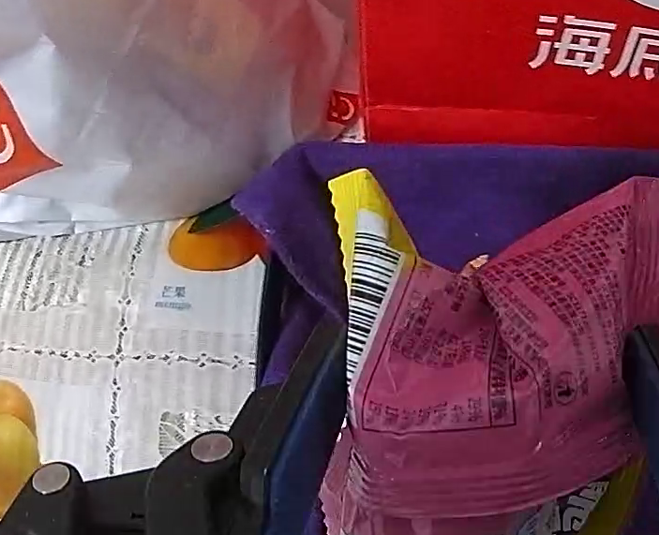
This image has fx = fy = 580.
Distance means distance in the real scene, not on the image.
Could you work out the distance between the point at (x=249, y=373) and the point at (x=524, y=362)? Approximately 15.5 centimetres.
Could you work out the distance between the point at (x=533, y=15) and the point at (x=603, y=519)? Approximately 16.3 centimetres.
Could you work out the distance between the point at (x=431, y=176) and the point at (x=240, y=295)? Approximately 9.8 centimetres.
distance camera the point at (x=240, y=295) Approximately 25.1 centimetres.
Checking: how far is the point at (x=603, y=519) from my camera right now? It's about 11.3 centimetres away.
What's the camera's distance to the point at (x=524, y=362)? It's about 9.8 centimetres away.
